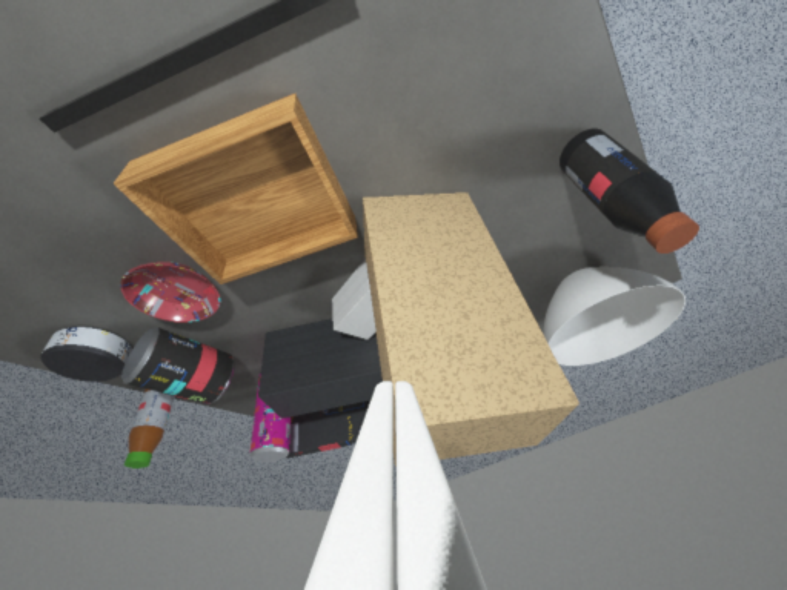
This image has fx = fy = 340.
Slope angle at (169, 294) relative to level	2°
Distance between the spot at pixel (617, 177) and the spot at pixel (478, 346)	7.6 inches
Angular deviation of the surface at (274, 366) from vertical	0°
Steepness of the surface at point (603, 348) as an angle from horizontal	73°
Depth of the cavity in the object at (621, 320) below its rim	3.3 inches
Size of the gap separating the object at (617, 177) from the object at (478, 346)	3.9 inches
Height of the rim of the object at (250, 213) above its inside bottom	1.2 inches
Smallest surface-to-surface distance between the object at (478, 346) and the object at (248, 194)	0.4 inches
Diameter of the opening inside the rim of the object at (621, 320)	6.8 inches
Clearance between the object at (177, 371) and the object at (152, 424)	3.1 inches
